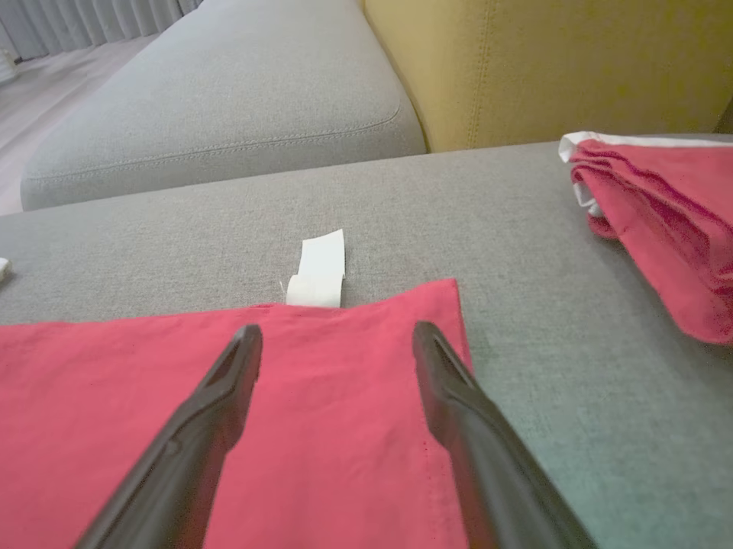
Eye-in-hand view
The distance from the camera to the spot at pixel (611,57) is 15.0 inches.
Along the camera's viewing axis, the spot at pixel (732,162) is 8.1 inches out.
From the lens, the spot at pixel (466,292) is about 7.3 inches away.
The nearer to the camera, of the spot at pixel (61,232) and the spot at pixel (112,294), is the spot at pixel (112,294).
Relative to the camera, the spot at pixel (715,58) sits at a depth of 15.3 inches.
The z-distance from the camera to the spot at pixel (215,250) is 8.8 inches.
